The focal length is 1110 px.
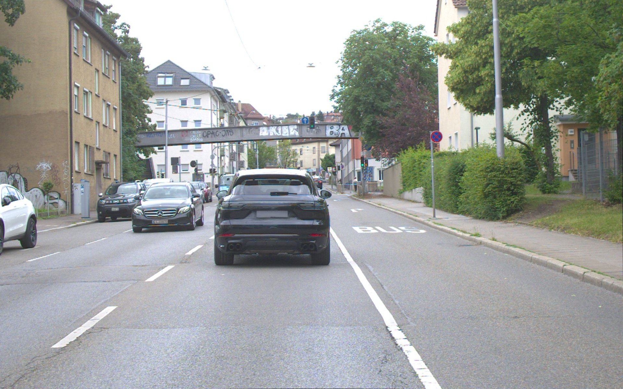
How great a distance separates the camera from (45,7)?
52.1 m

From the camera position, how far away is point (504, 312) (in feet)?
40.6

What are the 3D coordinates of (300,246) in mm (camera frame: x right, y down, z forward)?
(-147, 894, 17798)

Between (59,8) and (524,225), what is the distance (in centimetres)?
2993

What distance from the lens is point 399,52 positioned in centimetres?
7759

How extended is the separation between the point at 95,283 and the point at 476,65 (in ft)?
93.7

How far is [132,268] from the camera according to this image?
62.2 ft

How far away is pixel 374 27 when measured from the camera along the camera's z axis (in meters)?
76.3

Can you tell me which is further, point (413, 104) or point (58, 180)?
point (413, 104)

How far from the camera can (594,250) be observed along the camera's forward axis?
19.9 meters

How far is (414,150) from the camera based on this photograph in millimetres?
67831

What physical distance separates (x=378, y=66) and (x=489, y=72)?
33.7 metres

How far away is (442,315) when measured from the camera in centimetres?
1225

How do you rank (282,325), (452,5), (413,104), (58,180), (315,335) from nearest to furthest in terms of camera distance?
(315,335), (282,325), (58,180), (452,5), (413,104)

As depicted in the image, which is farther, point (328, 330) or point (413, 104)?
point (413, 104)

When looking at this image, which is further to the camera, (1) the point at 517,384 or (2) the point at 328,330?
(2) the point at 328,330

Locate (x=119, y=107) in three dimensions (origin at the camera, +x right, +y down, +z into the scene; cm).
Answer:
(-1088, -474, 6379)

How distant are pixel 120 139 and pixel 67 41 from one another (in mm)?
12228

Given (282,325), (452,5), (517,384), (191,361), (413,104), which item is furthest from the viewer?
(413,104)

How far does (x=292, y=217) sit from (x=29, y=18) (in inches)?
1471

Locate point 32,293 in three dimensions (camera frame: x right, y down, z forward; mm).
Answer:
(-3778, 1399, 15188)

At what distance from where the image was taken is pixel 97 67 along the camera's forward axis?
56.9m

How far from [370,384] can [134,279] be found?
883 centimetres
